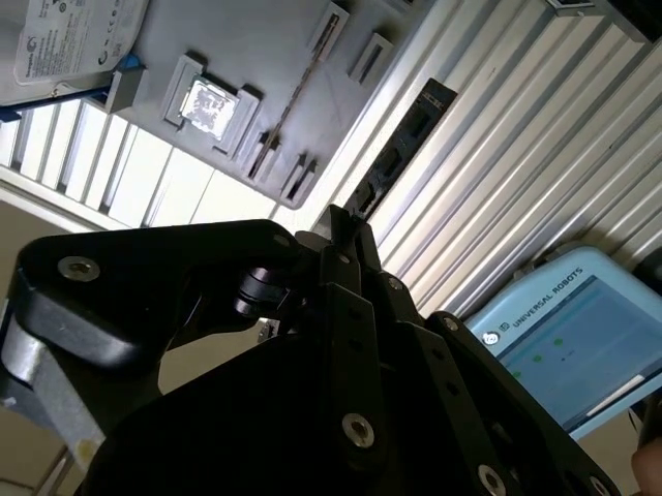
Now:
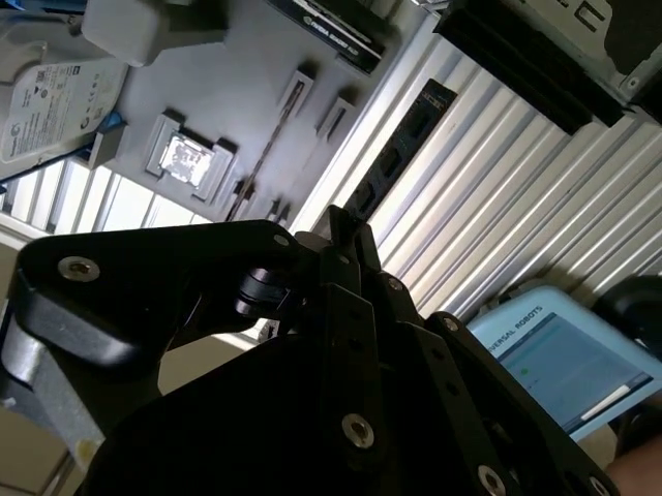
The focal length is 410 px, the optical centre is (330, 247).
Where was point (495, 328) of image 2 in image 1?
[530, 294]
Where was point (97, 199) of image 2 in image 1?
[113, 152]
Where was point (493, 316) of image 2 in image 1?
[528, 282]
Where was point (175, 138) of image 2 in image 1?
[197, 83]
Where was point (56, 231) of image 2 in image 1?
[67, 194]
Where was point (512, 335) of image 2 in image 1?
[549, 300]
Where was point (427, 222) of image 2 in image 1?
[461, 179]
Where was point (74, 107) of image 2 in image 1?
[93, 35]
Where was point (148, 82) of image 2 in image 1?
[170, 18]
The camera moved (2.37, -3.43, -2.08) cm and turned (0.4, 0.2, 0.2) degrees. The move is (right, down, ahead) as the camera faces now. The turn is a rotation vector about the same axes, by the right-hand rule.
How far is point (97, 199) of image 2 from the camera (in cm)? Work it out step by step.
Match in image 1: (113, 152)
Lens distortion: small
Without the rotation = (113, 152) rotated by (-0.4, -0.2, -0.2) degrees = (111, 156)
Parallax in y = 156 - 199 = -43 px
Pixels from centre = 156 - 247 = -91 px
Depth = (focal length * move down - pixels from centre * move ahead) / parallax = (410 * (-3.43) - (-91) * (-2.08)) / (-43) = (-1406.3 - 189.28) / (-43) = -1595.58 / (-43) = 37.1 cm
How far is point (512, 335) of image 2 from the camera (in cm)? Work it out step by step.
Match in image 1: (549, 300)
Lens distortion: small
Without the rotation = (549, 300) rotated by (-0.4, -0.2, -0.2) degrees = (548, 302)
Parallax in x = 548 - 512 = 36 px
Pixels from centre = 548 - 330 = 218 px
Depth = (focal length * move right - pixels from centre * move ahead) / parallax = (410 * 2.37 - 218 * (-2.08)) / 36 = (971.7 - (-453.44)) / 36 = 1425.14 / 36 = 39.6 cm
